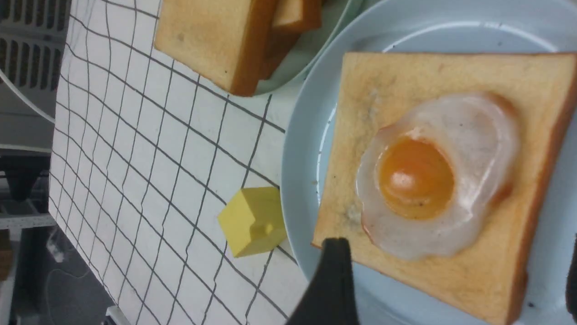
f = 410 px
The distance from the camera to the surface at x=274, y=218 is 283 mm.
The distance from the camera to the surface at x=528, y=227 is 176 mm.
The distance from the camera to the surface at x=376, y=292 is 247 mm.
